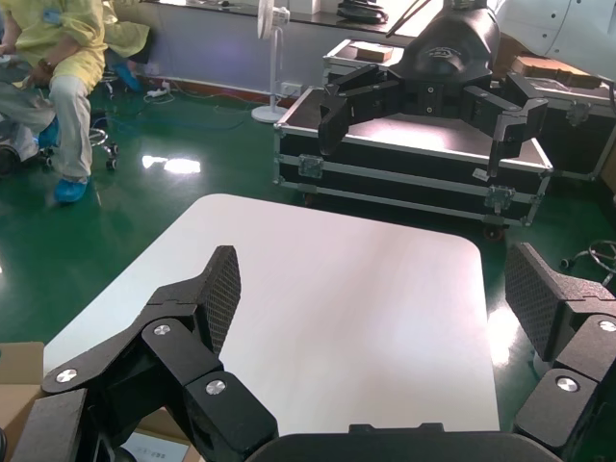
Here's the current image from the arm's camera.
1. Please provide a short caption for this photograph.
Black robotic grippers are positioned around a white table in a room with a green floor.
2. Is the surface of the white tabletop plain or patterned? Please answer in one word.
Plain
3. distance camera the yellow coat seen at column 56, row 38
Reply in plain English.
About 7.2 ft.
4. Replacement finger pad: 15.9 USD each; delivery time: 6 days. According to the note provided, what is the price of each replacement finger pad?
Each replacement finger pad costs 15.9 USD.
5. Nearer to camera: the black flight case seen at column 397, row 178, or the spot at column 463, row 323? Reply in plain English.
The closer one is the spot at column 463, row 323.
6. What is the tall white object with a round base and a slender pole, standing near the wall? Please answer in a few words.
A pedestal fan
